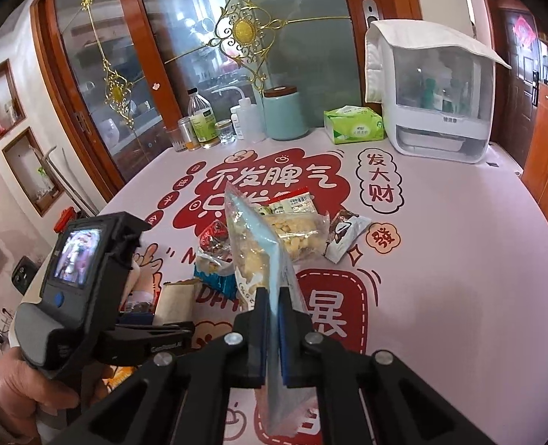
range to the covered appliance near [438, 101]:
0.31m
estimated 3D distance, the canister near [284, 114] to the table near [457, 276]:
0.50m
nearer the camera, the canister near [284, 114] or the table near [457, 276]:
the table
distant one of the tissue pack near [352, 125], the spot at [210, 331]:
the tissue pack near [352, 125]
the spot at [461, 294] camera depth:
0.19m
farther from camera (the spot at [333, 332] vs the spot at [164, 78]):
the spot at [164, 78]
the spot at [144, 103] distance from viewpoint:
0.73m
